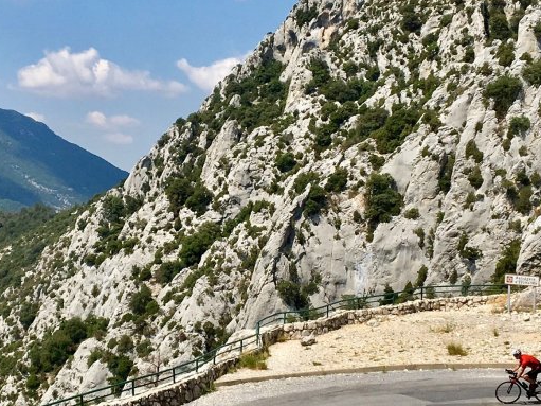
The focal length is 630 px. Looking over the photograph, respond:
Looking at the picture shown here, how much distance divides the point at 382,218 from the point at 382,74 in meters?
26.2

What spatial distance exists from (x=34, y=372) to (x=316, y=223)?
119 feet

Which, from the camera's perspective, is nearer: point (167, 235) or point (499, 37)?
point (499, 37)

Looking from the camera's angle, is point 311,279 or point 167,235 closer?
point 311,279

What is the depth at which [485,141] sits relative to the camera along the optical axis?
2136 inches

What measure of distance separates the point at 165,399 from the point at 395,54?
206ft

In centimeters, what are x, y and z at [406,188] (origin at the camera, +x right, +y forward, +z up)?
(1153, 5736, 132)

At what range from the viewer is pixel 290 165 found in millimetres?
70807

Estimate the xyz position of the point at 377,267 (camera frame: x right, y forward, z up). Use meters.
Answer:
(8.80, 55.59, -5.42)

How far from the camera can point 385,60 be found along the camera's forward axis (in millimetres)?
77362

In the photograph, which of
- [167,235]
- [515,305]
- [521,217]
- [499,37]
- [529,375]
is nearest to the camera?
[529,375]

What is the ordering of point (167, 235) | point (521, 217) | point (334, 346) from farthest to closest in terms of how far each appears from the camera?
point (167, 235) → point (521, 217) → point (334, 346)

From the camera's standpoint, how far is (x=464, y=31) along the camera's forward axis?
221 ft

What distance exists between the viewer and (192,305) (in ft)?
200

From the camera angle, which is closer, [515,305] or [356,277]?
[515,305]

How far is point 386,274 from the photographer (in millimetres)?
55006

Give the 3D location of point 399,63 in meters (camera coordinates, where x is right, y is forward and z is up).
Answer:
(14.43, 74.63, 15.95)

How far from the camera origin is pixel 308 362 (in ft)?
82.7

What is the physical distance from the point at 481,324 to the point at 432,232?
24.0 metres

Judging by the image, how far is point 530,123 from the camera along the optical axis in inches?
2066

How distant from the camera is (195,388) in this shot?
21.7 meters

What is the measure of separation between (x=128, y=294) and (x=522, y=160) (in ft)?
136

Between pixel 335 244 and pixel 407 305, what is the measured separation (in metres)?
25.7
